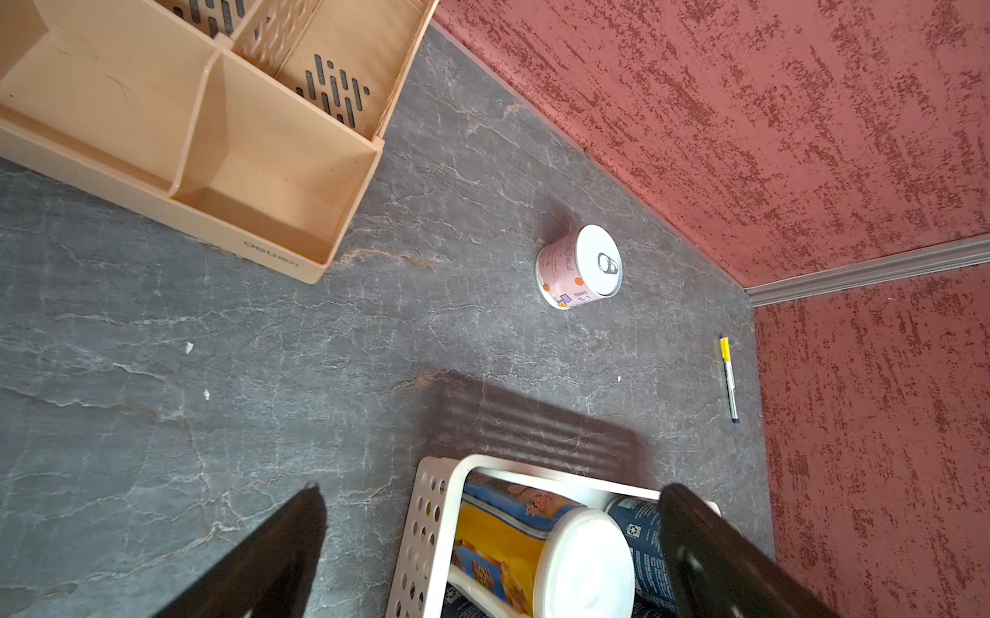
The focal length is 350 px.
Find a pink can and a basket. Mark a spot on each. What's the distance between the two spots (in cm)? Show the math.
Pink can: pixel (579, 264), depth ≈ 35.2 cm
Basket: pixel (225, 132), depth ≈ 21.5 cm
Offset in the image plane ≈ 26.2 cm
Depth offset = 35.2 − 21.5 = 13.7 cm
Straight-line distance = √(offset in the image plane² + depth offset²) = √(26.2² + 13.7²) = 29.6 cm
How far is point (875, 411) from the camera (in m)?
0.61
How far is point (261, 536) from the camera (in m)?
0.07
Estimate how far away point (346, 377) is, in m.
0.26
